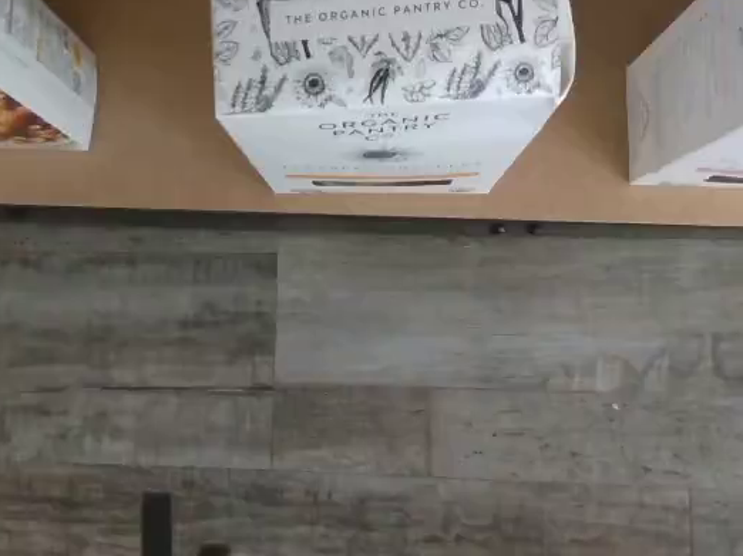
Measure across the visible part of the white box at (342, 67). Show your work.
Real size ≈ 12.3 cm
Opposite edges: (216, 72), (574, 59)
Size in the image = √((574 - 216)² + (72 - 59)²) = 358 px
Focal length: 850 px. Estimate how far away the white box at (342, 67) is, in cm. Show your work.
Distance = focal length × real size / size in the image = 850 × 12.3 / 358 = 29.2 cm
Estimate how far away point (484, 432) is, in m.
0.524
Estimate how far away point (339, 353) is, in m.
0.539
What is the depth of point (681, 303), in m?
0.523
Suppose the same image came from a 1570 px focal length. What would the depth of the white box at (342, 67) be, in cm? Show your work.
Distance = focal length × real size / size in the image = 1570 × 12.3 / 358 = 53.9 cm
